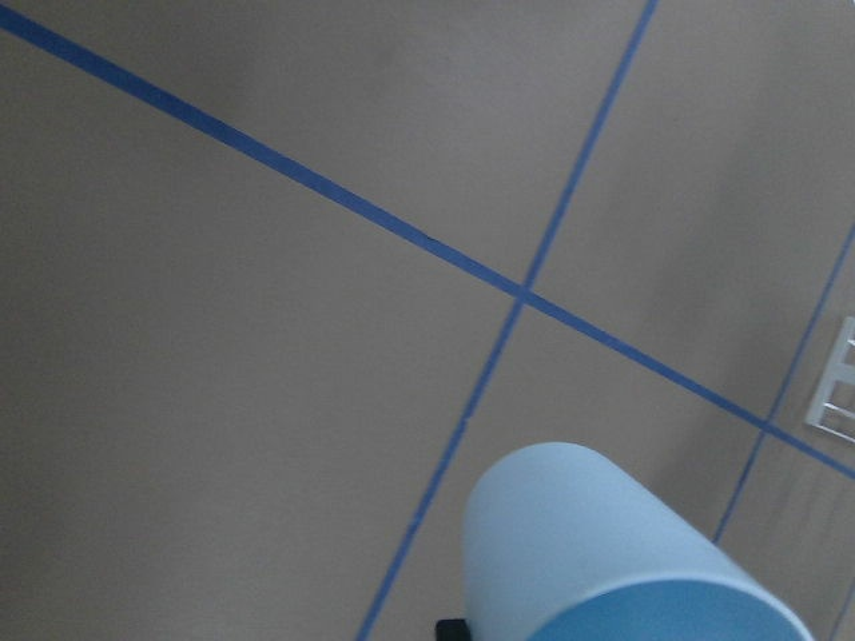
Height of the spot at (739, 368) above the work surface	69 mm.
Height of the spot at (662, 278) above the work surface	33 mm.
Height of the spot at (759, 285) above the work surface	70 mm.
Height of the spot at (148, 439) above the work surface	0 mm.
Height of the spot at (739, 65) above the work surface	44 mm.
